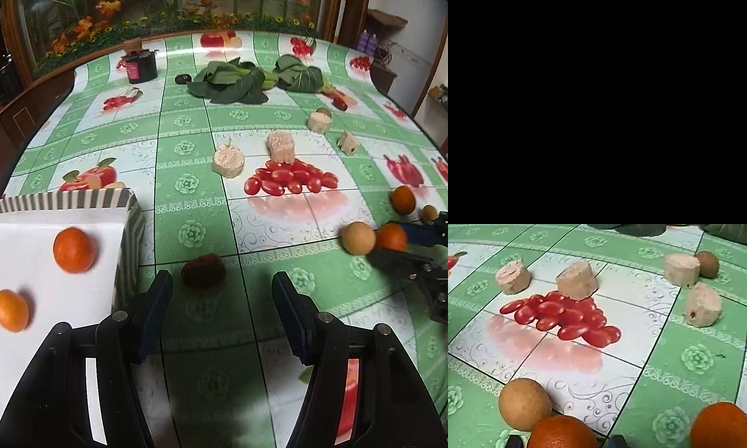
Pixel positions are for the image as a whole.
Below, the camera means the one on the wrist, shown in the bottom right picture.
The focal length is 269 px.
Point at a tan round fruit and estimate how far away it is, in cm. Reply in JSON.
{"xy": [525, 404], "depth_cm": 12.7}
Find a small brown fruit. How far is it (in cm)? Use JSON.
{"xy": [708, 264], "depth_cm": 17.6}
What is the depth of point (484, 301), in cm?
21.6
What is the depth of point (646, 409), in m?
0.136
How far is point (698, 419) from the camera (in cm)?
11.4
